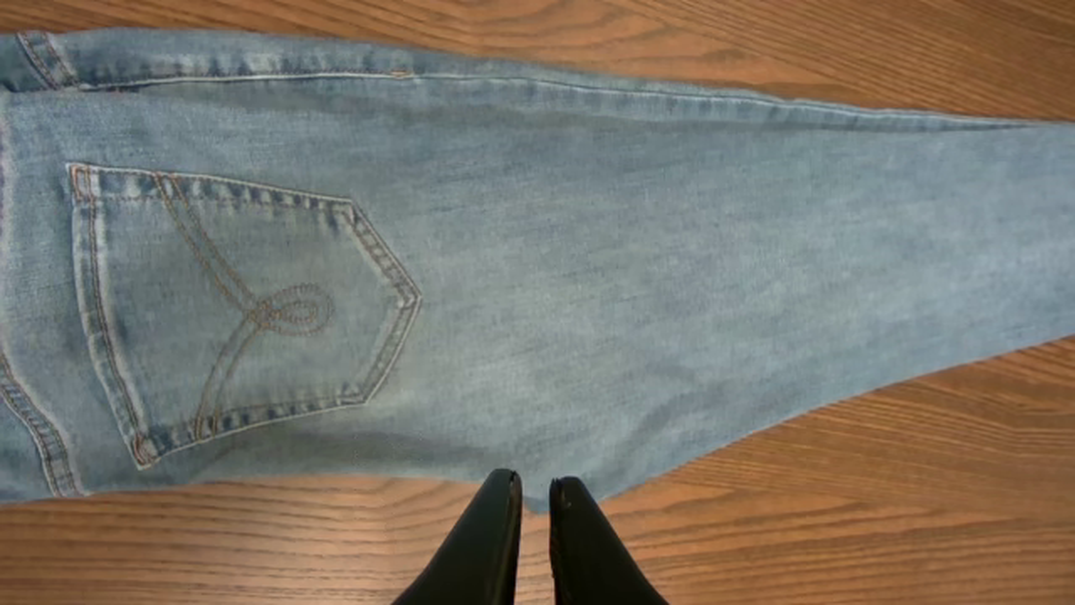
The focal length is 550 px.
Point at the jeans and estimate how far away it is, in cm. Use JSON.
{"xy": [387, 261], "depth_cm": 30.1}
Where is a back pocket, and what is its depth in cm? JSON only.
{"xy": [247, 293], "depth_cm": 28.3}
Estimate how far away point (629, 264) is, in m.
0.338
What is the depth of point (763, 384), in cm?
36.8
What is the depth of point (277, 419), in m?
0.292
